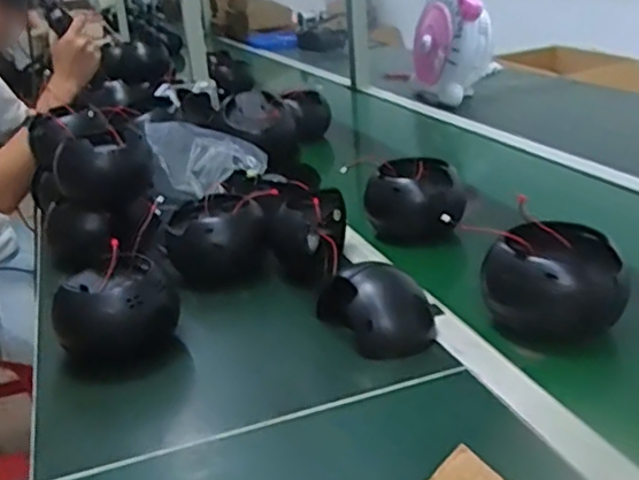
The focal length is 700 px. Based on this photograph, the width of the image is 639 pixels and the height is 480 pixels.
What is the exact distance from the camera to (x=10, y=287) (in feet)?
4.303

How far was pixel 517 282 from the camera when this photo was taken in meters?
0.698

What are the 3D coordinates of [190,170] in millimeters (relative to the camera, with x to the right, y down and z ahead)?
(-187, -100, 985)

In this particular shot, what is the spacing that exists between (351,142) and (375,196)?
995mm

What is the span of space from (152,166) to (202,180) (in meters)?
0.085

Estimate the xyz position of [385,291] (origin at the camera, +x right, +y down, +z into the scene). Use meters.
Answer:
(0.066, 0.053, 0.734)

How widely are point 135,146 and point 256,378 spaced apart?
0.357 metres

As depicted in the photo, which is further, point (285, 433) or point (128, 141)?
point (128, 141)

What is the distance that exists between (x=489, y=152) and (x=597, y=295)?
35.94 inches

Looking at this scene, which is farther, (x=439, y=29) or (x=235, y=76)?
(x=235, y=76)

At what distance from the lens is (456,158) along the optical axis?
5.307 feet

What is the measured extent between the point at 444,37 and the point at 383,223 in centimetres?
78.3

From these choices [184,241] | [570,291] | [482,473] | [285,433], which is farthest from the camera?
[184,241]

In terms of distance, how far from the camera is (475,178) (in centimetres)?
158.9

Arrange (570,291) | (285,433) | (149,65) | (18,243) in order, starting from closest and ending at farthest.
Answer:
(285,433), (570,291), (18,243), (149,65)

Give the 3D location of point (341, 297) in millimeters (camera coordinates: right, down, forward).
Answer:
(20, 57, 708)

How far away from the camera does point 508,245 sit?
2.322 ft

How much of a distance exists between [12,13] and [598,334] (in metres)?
1.301

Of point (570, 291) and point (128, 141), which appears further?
point (128, 141)

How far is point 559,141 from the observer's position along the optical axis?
5.455 feet

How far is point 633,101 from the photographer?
159.9 cm

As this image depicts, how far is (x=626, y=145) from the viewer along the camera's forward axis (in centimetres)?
162.9

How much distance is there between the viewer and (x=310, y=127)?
4.674ft
